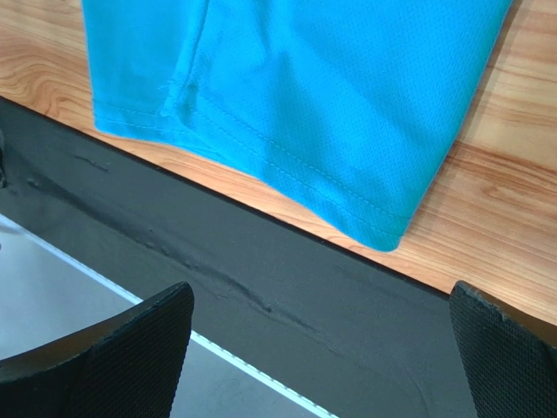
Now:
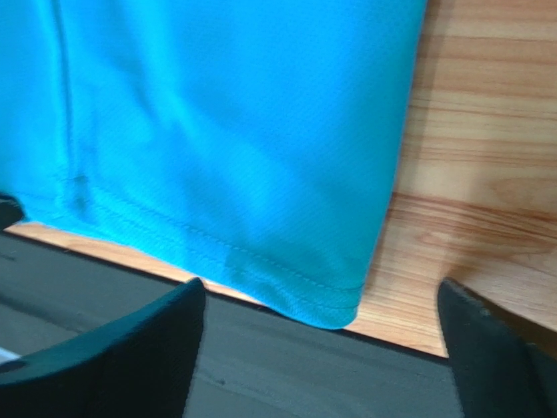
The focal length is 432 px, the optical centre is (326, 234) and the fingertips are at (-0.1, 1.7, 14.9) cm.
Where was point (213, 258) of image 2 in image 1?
[289, 173]
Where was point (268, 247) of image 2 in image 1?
[339, 171]
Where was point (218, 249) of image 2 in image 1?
[295, 165]
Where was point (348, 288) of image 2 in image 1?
[401, 215]
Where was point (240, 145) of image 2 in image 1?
[336, 79]
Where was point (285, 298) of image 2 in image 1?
[344, 216]
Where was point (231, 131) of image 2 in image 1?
[331, 65]
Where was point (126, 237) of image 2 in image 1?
[216, 142]
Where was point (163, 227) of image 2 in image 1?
[251, 139]
